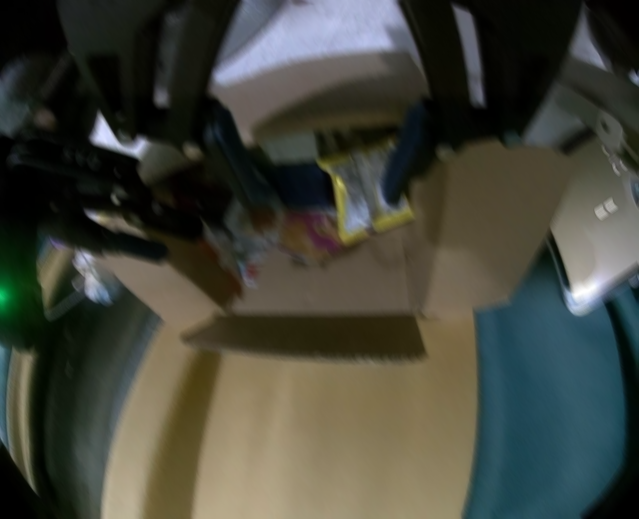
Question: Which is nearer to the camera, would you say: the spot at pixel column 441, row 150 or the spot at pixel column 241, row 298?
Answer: The spot at pixel column 441, row 150 is closer to the camera.

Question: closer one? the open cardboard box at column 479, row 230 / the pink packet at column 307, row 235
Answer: Closer: the open cardboard box

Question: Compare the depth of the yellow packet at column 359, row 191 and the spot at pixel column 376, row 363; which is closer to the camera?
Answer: Closer: the yellow packet at column 359, row 191

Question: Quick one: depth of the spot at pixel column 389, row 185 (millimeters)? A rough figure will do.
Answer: Somewhere near 106 mm.

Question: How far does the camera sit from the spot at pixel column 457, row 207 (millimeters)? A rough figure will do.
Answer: 139 mm.

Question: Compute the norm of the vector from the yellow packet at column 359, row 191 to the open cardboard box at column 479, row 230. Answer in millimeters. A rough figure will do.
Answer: I'd say 109 mm.

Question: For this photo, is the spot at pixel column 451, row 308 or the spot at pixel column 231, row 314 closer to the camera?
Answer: The spot at pixel column 451, row 308 is nearer.

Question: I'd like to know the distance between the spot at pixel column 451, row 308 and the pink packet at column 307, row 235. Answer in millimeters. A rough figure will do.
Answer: approx 193 mm

